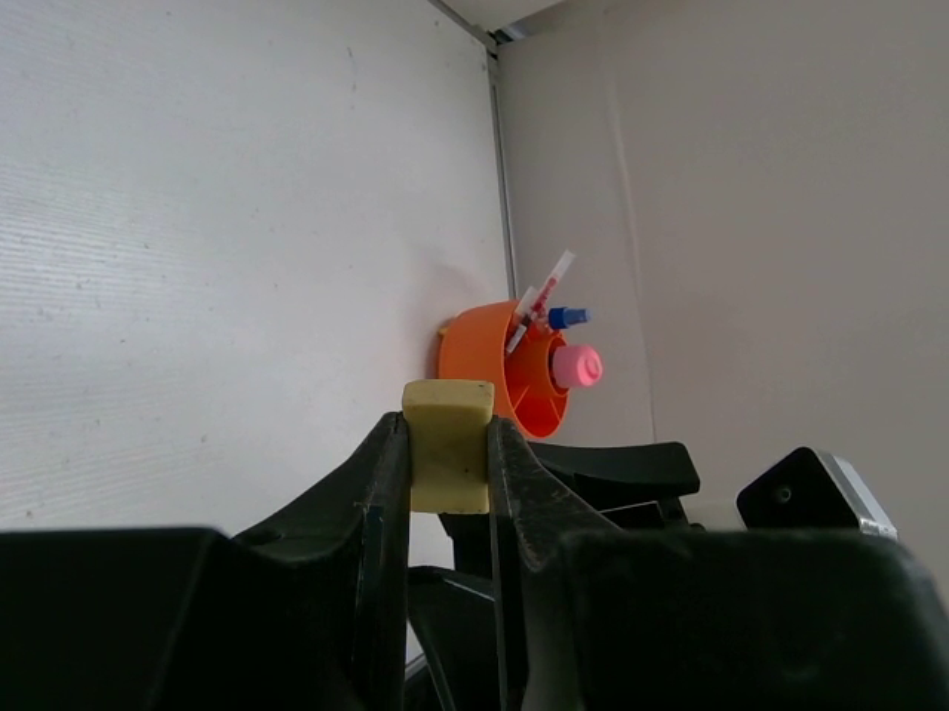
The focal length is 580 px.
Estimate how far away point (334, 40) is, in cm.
52.2
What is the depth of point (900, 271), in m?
0.614
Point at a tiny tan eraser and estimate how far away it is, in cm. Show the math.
Position in the image: (447, 414)
Endpoints: (447, 379), (447, 511)
Apparent size = 511 - 379 = 132 px
Physical size ~ 3.4 cm
Distance from the camera = focal length * physical size / apparent size = 580 * 3.4 / 132 = 14.9 cm
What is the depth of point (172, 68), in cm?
38.9
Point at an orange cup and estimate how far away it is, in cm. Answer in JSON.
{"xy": [531, 408], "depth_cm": 63.5}
